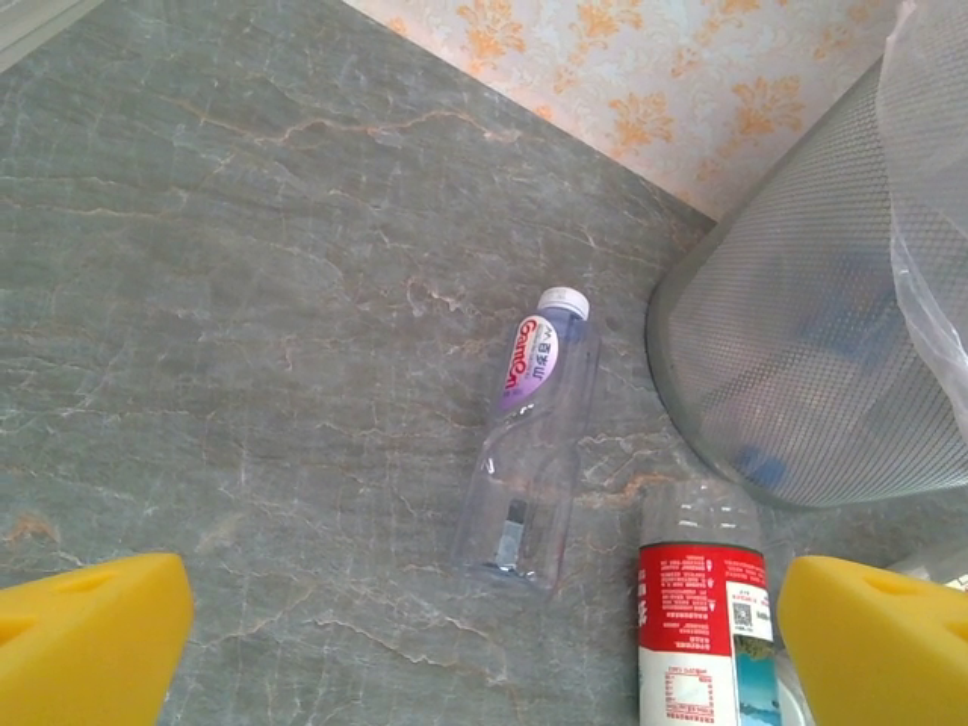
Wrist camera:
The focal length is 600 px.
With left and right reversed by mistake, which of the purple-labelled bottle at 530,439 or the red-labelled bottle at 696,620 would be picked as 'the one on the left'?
the red-labelled bottle
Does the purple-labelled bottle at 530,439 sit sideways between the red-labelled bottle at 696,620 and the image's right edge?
no
